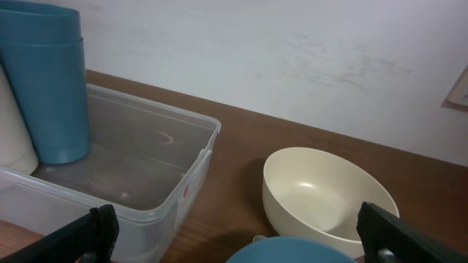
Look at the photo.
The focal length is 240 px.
Question: How do I reposition the tool tip sideways and up or down so it's aimed at the blue cup @ 44,66, in cm? Answer in JSON. Use signs: + is left and up.
Answer: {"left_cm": 21.2, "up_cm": 2.7}

Question: State the lateral offset of the container @ 140,172 with respect to the gripper tips. Use cm. Answer in JSON. Use signs: + is left.
Answer: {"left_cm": 13.9}

Question: how much further forward from fingertips to the blue cup @ 44,66
Use cm. Answer in JSON.
Answer: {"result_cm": 19.7}

